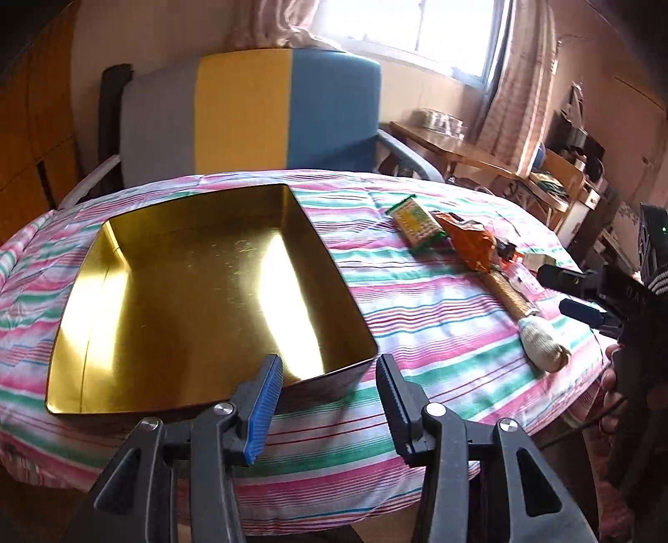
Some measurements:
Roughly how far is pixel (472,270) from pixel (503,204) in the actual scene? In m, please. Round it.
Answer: 0.42 m
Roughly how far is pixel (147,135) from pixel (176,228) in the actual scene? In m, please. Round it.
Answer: 0.85 m
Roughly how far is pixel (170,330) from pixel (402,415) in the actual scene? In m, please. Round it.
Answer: 0.22 m
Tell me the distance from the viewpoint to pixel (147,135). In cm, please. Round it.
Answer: 69 cm
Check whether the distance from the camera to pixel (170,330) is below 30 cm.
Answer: yes
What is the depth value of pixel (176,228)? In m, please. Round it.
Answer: 0.30 m
